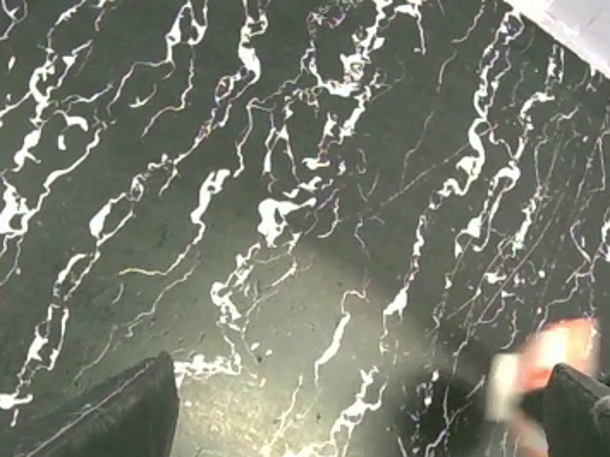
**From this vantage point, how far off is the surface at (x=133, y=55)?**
Approximately 556 millimeters.

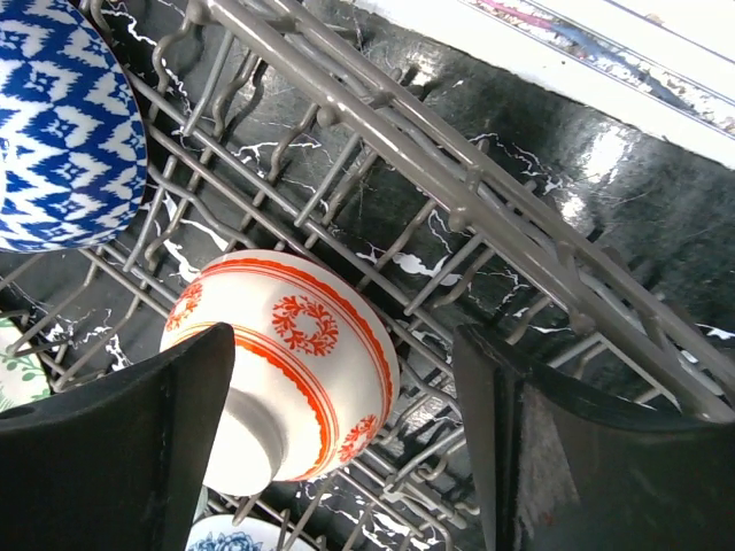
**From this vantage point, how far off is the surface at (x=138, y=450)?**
Approximately 82 millimeters.

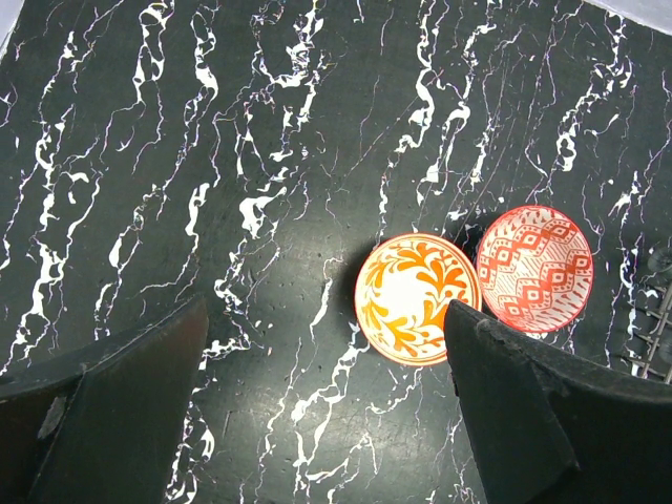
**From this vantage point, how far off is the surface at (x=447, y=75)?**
Approximately 435 millimeters.

